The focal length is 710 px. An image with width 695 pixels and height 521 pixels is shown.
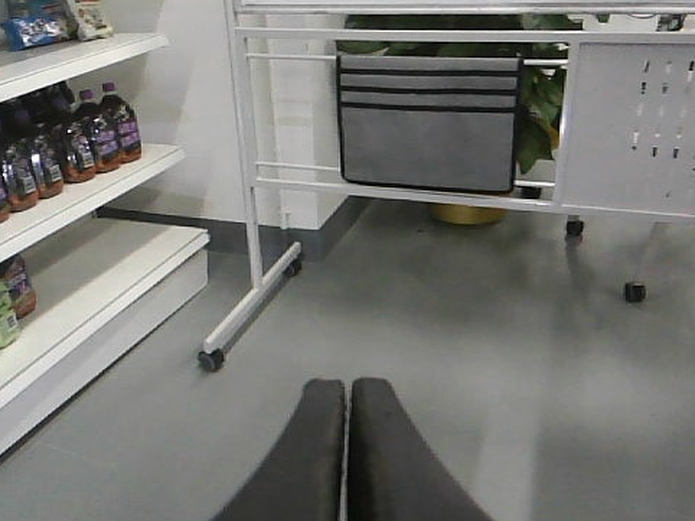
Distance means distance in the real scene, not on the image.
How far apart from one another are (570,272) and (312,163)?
0.823 meters

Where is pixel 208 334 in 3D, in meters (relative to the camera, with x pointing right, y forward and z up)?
(-0.365, 1.869, -0.193)

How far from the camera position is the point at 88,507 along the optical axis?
1342 mm

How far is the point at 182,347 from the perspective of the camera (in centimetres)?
181.9

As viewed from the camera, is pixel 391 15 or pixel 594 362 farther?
pixel 594 362

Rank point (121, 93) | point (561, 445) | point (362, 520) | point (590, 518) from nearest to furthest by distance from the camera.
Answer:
point (362, 520)
point (590, 518)
point (561, 445)
point (121, 93)

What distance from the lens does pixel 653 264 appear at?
84.12 inches

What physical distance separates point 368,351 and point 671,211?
757 millimetres

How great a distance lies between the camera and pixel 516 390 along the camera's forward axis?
1.611 meters

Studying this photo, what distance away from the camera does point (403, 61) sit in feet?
4.910

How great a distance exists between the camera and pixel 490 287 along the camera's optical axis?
204.5cm

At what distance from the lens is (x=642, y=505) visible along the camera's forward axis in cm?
130.1

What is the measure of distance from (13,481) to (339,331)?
2.669 ft

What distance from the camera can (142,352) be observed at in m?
1.805

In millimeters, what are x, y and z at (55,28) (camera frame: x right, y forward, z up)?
(-736, 1803, 586)

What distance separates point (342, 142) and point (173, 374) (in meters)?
0.684

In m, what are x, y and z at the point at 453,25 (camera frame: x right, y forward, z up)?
(0.227, 1.532, 0.505)

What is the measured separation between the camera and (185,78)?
2095 mm

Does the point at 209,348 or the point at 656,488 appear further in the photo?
the point at 209,348

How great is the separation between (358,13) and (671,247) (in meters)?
1.314

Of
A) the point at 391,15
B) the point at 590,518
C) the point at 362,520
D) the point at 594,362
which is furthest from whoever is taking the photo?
the point at 594,362

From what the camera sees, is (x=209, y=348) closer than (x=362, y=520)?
No

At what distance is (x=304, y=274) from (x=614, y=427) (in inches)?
39.29
